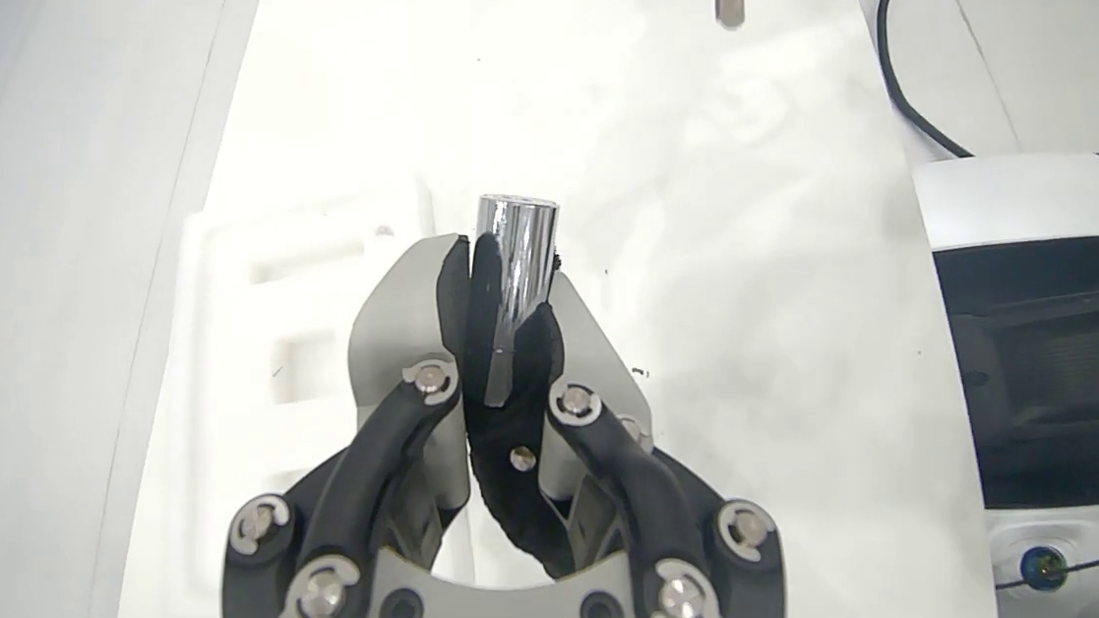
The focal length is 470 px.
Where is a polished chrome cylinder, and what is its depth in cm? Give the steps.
Pixel: (520, 224)
Opposite edges: (505, 402), (518, 197)
Size in pixels = √((518 - 505)² + (402 - 197)²) = 205 px
Physical size ≈ 4.7 cm
Distance from the camera = focal length · physical size / size in pixels = 470 · 4.7 / 205 = 10.8 cm
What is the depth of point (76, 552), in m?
0.990
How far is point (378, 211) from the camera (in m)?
0.367
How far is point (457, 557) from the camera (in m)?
0.313
